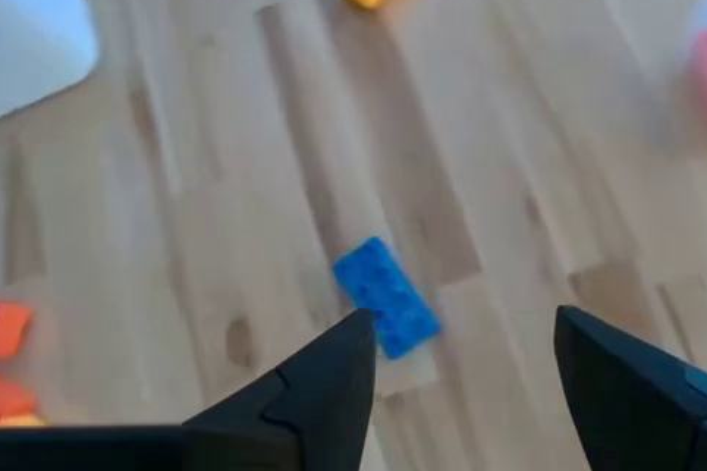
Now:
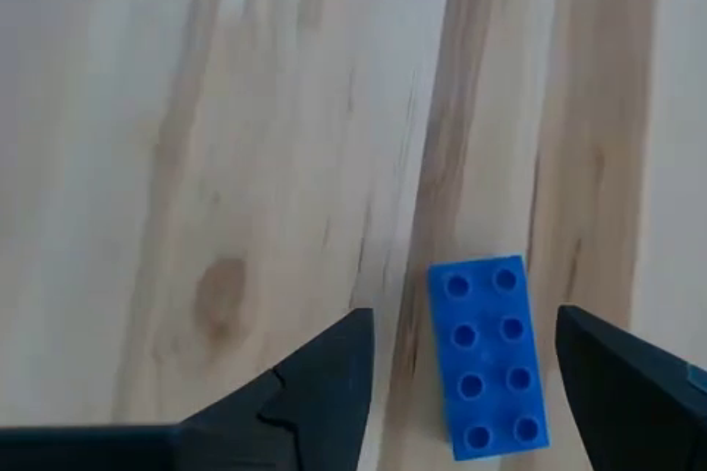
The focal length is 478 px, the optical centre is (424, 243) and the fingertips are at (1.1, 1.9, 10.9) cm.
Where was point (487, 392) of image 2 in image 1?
[390, 315]
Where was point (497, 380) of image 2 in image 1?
[393, 306]
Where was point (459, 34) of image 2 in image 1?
[303, 137]
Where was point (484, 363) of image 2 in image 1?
[382, 301]
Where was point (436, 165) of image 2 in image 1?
[321, 210]
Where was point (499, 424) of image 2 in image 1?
[404, 328]
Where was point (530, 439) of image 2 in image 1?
[426, 327]
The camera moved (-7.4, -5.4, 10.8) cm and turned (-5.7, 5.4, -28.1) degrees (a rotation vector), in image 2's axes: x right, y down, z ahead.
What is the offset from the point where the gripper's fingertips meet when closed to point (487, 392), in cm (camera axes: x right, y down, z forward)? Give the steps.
In image 1: (390, 315)
Lens distortion: small
With the camera's turn undone = (390, 315) rotated by (5.7, -5.4, 28.1) degrees = (328, 234)
Disparity in x = 328 − 487 = -159 px
Pixels from centre = 328 − 424 = -96 px
Depth = (focal length × move right − pixels from centre × move ahead) ÷ disparity = (478 × (-7.4) − (-96) × 10.8) ÷ (-159) = (-3537.2 − (-1036.8)) ÷ (-159) = -2500.4 ÷ (-159) = 15.7 cm
Right of the camera = (x − centre x) × depth ÷ focal length = (487 − 424) × 15.7 ÷ 478 = 2.1 cm
Down from the camera = (y − centre y) × depth ÷ focal length = (392 − 243) × 15.7 ÷ 478 = 4.9 cm
From the fingertips = (right, down, depth) − fingertips = (2.1, 4.9, 15.7) − (1.1, 1.9, 10.9) = (1.0, 3.0, 4.8) cm
Is that point where the fingertips would close? no
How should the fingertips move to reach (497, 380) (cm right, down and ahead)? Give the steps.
In image 1: (393, 306)
Lens distortion: small
With the camera's turn undone = (393, 306) rotated by (5.7, -5.4, 28.1) degrees = (335, 227)
Disparity in x = 335 − 497 = -162 px
Pixels from centre = 335 − 424 = -89 px
Depth = (focal length × move right − pixels from centre × move ahead) ÷ disparity = (478 × (-7.4) − (-89) × 10.8) ÷ (-162) = (-3537.2 − (-961.2)) ÷ (-162) = -2576 ÷ (-162) = 15.9 cm
Right of the camera = (x − centre x) × depth ÷ focal length = (497 − 424) × 15.9 ÷ 478 = 2.4 cm
Down from the camera = (y − centre y) × depth ÷ focal length = (380 − 243) × 15.9 ÷ 478 = 4.6 cm
From the fingertips = (right, down, depth) − fingertips = (2.4, 4.6, 15.9) − (1.1, 1.9, 10.9) = (1.3, 2.7, 5.0) cm
Is that point where the fingertips would close? no
